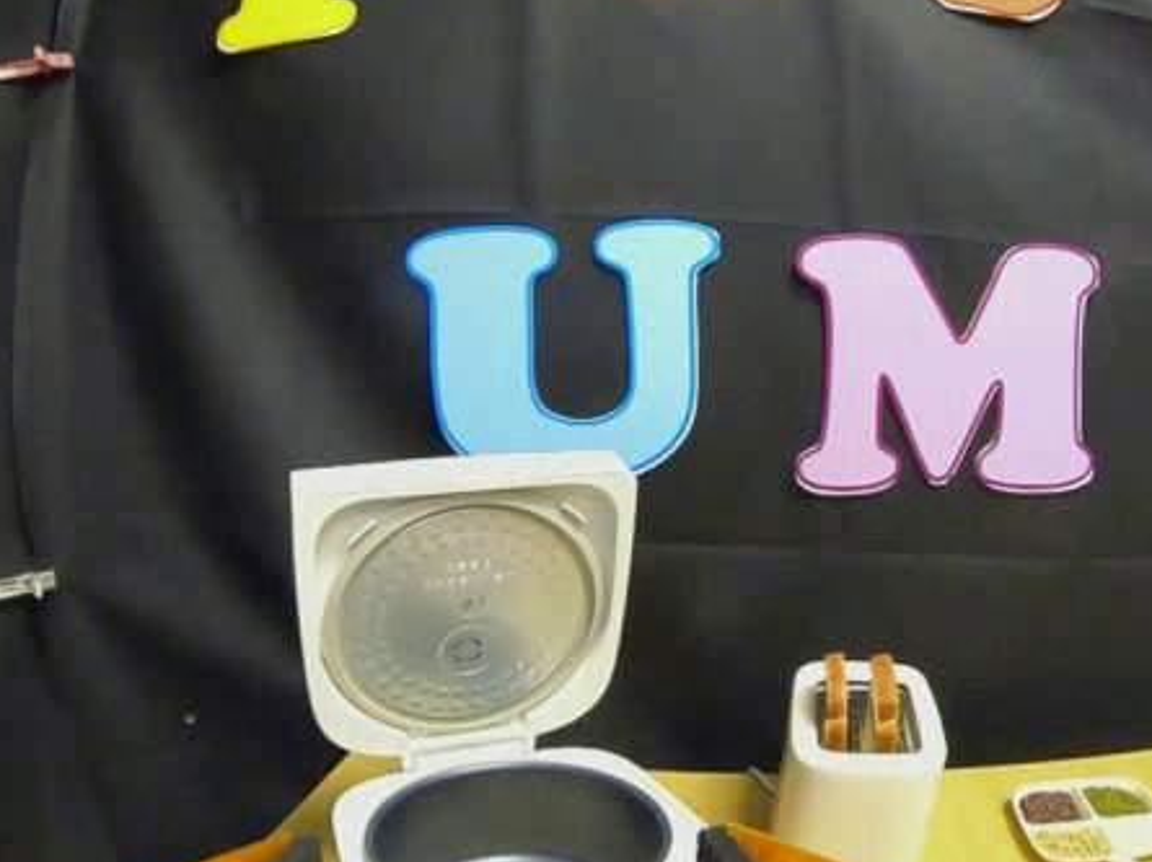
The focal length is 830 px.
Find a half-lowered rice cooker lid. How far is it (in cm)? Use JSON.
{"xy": [459, 550], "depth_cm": 55.1}
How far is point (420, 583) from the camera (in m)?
0.56
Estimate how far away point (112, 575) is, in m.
0.95
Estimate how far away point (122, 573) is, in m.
0.95
